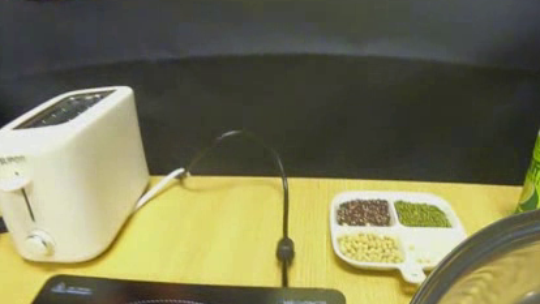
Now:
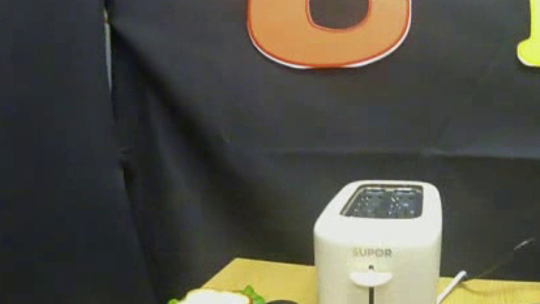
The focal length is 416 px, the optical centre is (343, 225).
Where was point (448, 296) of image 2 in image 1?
[158, 195]
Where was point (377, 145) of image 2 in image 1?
[108, 56]
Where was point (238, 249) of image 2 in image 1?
hidden
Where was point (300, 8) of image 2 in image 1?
out of view
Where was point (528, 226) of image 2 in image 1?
[261, 125]
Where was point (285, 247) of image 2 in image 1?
hidden
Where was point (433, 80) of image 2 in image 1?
out of view
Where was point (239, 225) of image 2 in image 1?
hidden
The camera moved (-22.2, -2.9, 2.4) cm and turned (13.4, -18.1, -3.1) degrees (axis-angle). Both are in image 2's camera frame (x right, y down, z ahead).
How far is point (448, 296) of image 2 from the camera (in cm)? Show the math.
In image 1: (158, 195)
Lens distortion: too large to triangulate
Depth by eye ≈ 55.0 cm
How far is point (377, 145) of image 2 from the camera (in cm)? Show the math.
In image 1: (108, 56)
Lens distortion: too large to triangulate
Depth by eye ≈ 64.8 cm
